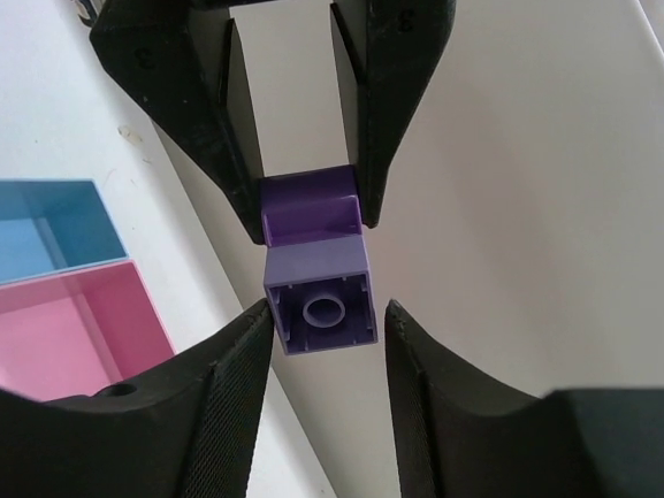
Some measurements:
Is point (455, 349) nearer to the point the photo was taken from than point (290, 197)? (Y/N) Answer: N
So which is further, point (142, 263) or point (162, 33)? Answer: Point (142, 263).
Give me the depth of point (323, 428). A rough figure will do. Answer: 24 inches or so.
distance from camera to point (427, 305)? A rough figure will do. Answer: Point (427, 305) sits about 20 inches away.
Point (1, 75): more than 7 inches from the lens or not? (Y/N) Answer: Y
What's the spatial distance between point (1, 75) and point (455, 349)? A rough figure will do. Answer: About 21 inches apart.
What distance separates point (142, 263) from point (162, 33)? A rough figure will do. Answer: About 17 inches apart.
